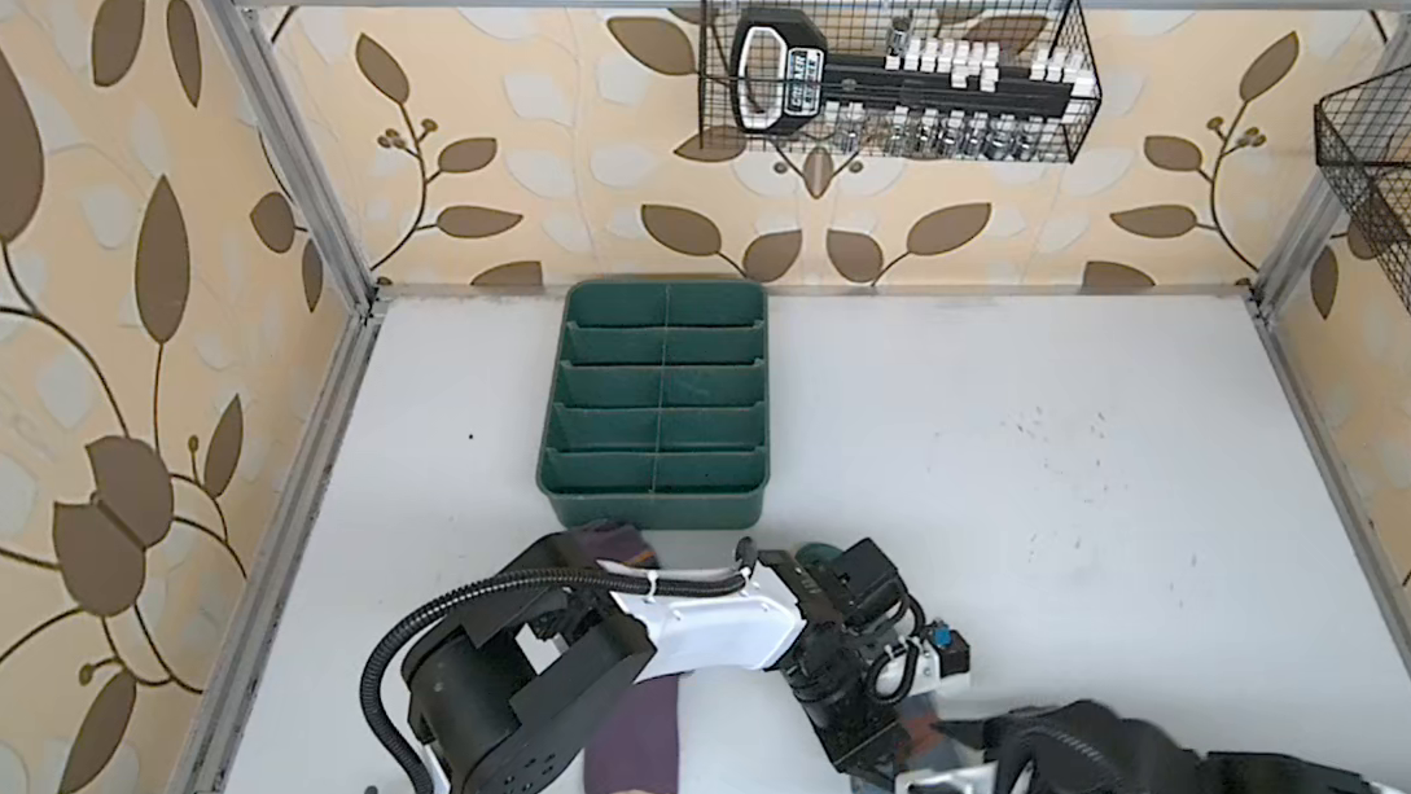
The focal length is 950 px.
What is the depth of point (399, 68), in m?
1.018
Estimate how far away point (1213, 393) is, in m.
1.136
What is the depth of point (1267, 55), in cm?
100.4
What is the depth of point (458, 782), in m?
0.496
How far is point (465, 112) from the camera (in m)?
1.062
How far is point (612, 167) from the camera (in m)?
1.113
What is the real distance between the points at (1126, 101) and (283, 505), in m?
1.050
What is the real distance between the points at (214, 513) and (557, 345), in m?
0.383
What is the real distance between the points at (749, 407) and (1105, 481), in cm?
40.1
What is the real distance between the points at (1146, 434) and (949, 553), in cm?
27.4
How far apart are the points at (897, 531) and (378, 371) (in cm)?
65.3
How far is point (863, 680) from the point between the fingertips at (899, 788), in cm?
12.2
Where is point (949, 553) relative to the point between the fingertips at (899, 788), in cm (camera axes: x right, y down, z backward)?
8.6, -16.8, -21.2
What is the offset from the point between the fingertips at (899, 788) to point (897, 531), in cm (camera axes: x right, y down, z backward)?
3.2, -18.8, -23.4
